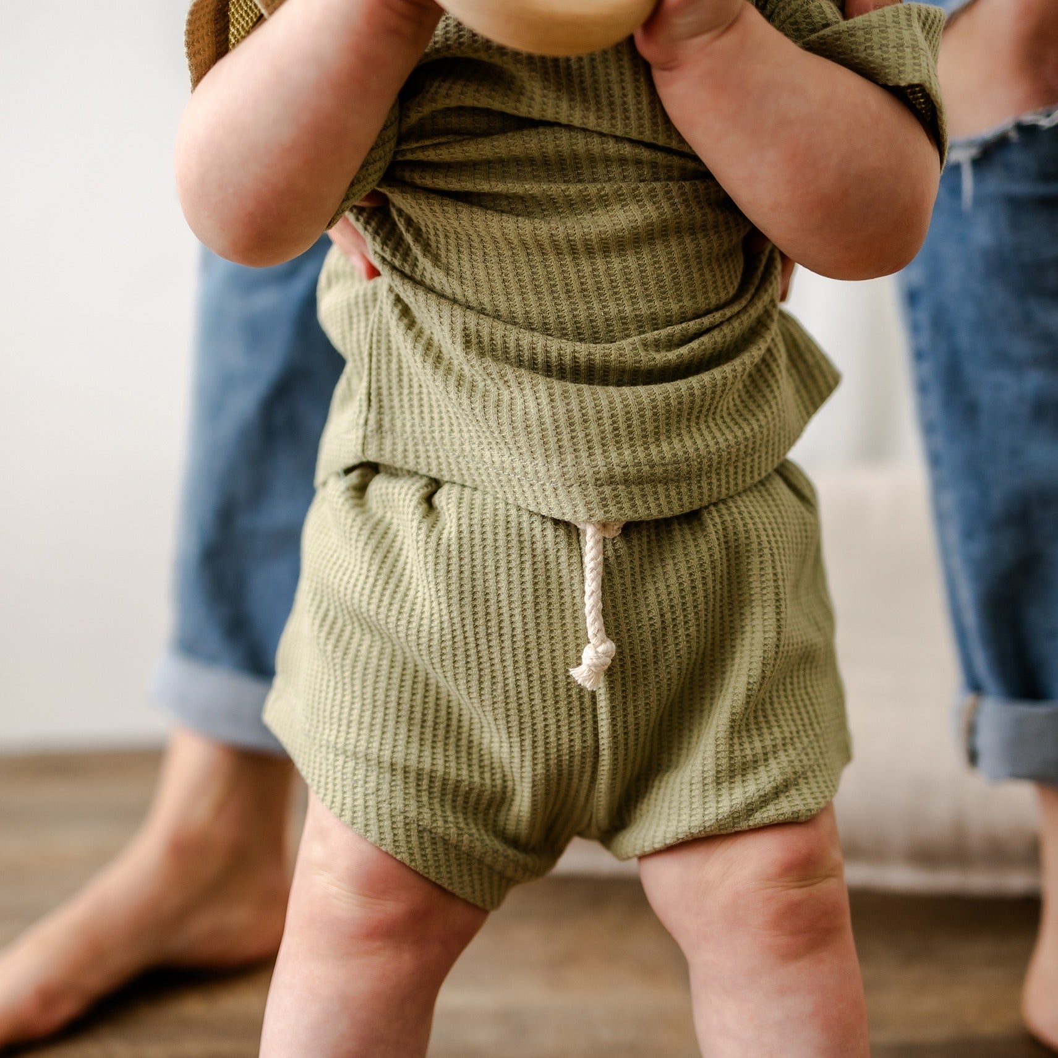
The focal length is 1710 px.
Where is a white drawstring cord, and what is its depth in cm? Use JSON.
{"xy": [593, 606], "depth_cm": 68.7}
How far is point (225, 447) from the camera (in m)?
1.061
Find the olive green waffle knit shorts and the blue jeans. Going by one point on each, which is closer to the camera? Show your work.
Olive green waffle knit shorts: pixel (506, 703), depth ≈ 70.0 cm
Blue jeans: pixel (245, 492), depth ≈ 106.7 cm
Compare the depths: 70.0 < 106.7
Closer to the camera: olive green waffle knit shorts
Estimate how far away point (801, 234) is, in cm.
65.6
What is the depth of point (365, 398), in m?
0.723
